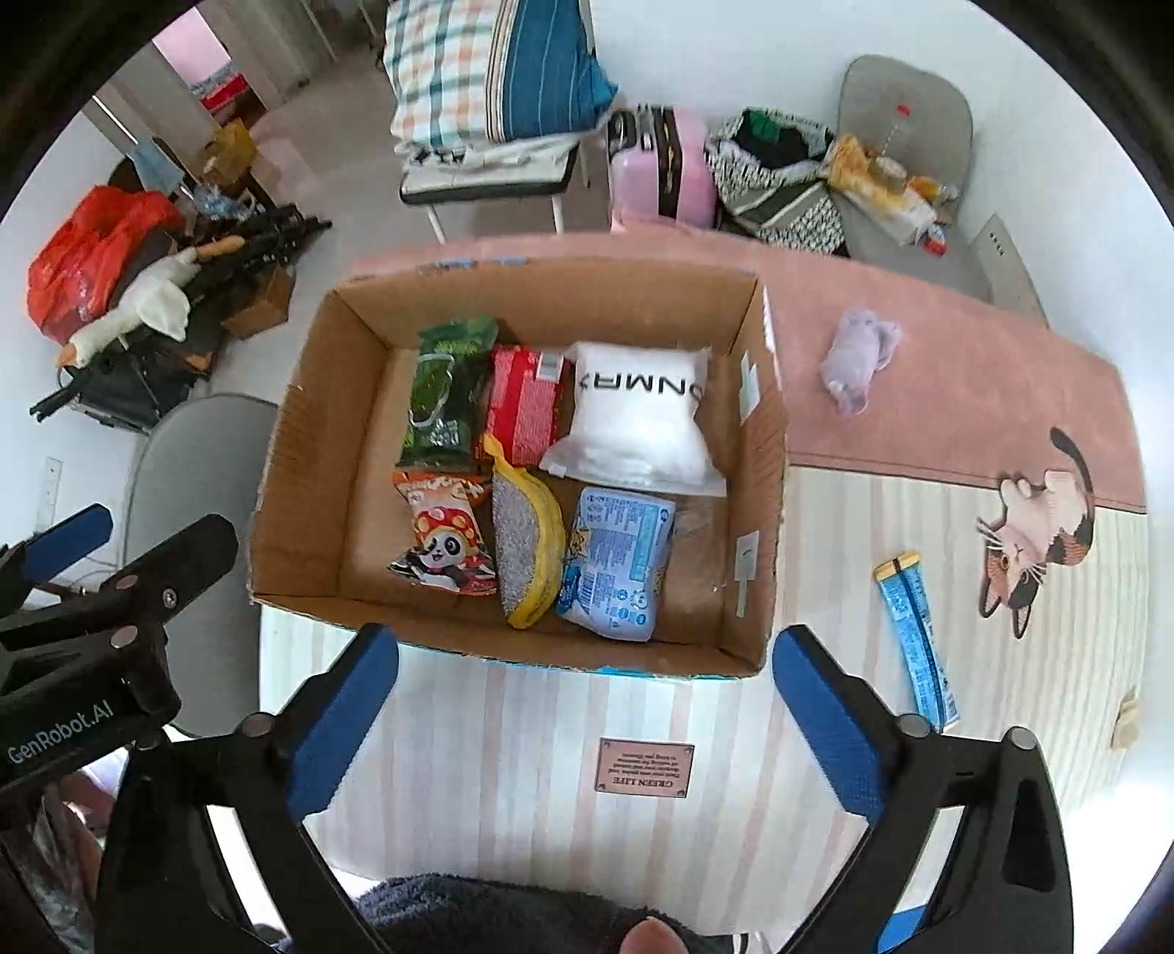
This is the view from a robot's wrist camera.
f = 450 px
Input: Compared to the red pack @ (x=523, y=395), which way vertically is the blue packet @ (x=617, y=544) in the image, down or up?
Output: down
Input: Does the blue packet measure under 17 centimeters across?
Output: yes
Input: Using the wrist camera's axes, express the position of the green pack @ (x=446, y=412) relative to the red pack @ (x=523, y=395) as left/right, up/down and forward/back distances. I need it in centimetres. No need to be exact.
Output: 6 centimeters to the left, 1 centimeter down, 1 centimeter back
